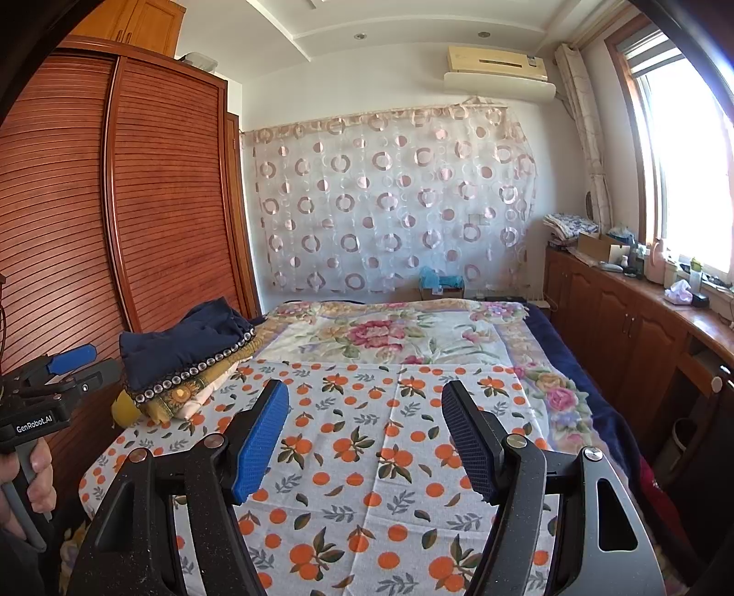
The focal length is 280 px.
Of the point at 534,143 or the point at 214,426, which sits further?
the point at 534,143

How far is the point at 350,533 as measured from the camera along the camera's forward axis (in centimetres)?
19.7

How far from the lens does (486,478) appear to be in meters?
0.066

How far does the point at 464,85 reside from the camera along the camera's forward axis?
4.678ft

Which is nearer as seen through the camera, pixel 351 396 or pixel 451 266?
pixel 351 396

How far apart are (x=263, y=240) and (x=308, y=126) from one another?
3.269ft

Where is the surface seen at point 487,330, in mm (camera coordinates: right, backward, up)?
(512, -1120, -78)

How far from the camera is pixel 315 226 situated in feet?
6.873

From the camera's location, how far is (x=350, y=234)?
2.081 metres

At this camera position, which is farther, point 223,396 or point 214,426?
point 223,396

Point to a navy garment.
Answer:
(184,339)

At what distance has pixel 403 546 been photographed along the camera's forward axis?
0.179 meters

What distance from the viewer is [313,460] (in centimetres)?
29.0

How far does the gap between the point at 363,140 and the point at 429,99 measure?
600 millimetres

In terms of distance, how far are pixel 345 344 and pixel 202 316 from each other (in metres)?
0.698

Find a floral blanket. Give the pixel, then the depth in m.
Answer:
[390,335], 1.167 m

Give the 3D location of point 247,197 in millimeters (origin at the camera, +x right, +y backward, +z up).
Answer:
(-973, -2068, 942)

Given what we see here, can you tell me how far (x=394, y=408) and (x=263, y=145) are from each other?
2.296m

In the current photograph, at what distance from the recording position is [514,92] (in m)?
1.393
